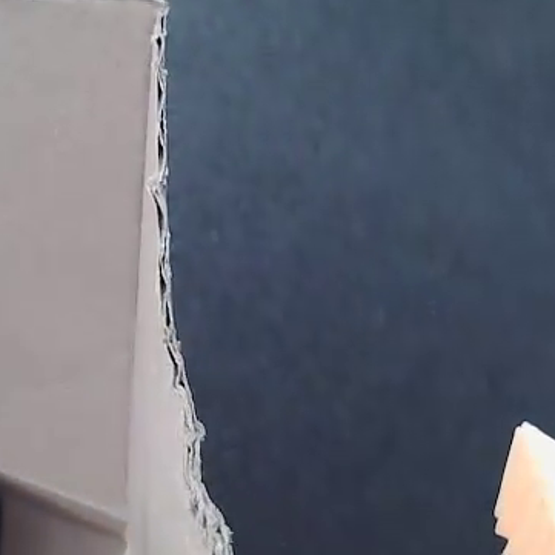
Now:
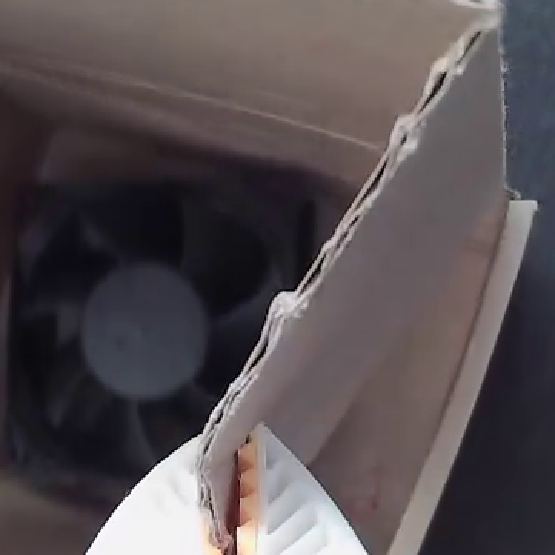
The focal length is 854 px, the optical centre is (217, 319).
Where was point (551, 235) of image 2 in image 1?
[245, 475]
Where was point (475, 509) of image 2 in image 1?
out of view
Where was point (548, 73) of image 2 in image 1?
[240, 321]
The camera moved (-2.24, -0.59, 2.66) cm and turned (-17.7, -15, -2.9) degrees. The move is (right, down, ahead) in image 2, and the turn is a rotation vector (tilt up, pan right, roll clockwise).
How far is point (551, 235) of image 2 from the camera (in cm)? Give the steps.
Match in image 1: (245, 475)
Lens distortion: too large to triangulate
Estimated depth ~ 25.2 cm
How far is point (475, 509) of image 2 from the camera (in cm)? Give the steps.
Match in image 1: out of view, so can't triangulate
Estimated depth ~ 25.3 cm
